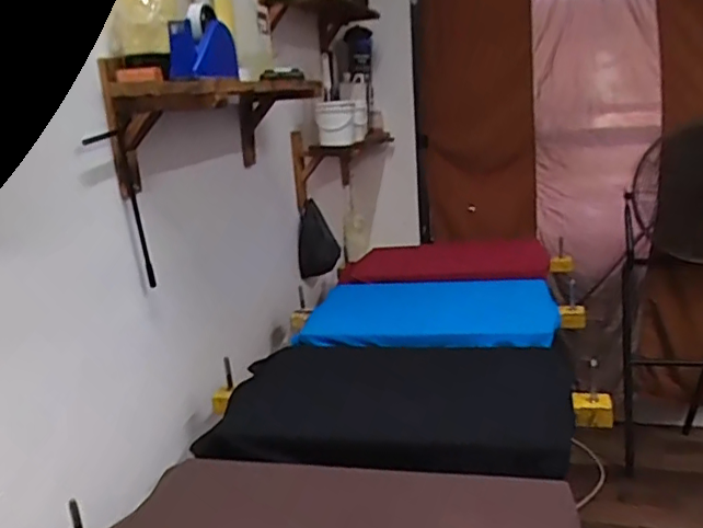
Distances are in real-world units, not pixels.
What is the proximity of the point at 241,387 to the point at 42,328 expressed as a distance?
461 millimetres

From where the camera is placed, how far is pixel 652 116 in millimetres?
2642

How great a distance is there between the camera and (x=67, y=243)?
3.722ft

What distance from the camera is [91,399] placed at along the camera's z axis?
121.5cm

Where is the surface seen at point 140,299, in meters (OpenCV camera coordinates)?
(-0.410, 0.069, 1.237)

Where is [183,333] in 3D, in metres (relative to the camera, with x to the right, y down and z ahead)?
(-0.359, 0.149, 1.358)

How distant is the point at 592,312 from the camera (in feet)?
7.151

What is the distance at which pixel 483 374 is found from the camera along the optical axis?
1430mm

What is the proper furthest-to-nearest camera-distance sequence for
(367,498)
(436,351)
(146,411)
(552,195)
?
(552,195) → (436,351) → (146,411) → (367,498)

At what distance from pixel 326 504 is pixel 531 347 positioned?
0.670 m

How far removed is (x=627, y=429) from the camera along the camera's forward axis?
2558mm

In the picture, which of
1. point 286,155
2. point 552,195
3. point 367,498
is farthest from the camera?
point 552,195

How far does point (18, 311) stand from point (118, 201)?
26.0cm

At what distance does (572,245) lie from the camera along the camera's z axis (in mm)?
2385

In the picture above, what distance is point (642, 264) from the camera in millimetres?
2146

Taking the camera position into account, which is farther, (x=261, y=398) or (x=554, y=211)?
(x=554, y=211)

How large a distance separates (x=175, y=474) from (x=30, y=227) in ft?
1.629

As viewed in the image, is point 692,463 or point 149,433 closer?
point 149,433

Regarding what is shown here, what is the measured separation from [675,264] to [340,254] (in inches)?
45.05

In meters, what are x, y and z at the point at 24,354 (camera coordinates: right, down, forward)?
(-0.585, 0.162, 1.136)

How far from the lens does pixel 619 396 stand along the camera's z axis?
7.905 feet

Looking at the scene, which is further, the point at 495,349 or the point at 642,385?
the point at 642,385

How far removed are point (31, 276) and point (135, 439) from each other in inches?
15.18
